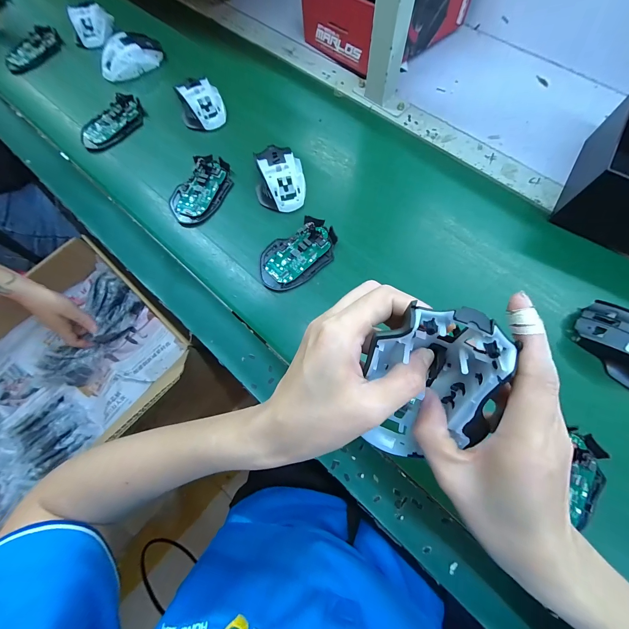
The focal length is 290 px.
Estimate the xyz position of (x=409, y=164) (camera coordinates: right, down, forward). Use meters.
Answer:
(0.146, -0.232, 0.440)

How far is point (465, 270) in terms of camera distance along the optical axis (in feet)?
1.21

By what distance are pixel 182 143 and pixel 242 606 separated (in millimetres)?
578

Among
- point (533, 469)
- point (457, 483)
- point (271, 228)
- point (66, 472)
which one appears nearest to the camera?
point (533, 469)

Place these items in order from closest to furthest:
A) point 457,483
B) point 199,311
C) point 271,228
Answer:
1. point 457,483
2. point 199,311
3. point 271,228

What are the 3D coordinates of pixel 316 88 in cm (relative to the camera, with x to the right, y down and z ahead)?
(0.3, -39.7, 50.1)

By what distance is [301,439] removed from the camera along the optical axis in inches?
6.02

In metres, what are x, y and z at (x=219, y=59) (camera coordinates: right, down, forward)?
(-0.177, -0.477, 0.532)

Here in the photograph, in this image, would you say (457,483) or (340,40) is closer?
(457,483)

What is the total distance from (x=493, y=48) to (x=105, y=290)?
87.9cm

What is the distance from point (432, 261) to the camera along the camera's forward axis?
0.38m

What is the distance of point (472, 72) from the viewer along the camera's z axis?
1.662ft

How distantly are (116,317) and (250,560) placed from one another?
0.51 metres

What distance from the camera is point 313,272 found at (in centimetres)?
37.9

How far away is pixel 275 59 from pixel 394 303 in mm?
609

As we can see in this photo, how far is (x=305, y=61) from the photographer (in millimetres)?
527

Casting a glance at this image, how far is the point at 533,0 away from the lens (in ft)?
1.77

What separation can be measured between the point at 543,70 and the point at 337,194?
1.507 feet

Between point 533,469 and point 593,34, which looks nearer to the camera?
point 533,469

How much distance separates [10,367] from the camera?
1.925 ft

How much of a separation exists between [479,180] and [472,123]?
4.77 inches

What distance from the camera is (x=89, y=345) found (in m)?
0.57

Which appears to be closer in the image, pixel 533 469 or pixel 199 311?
pixel 533 469
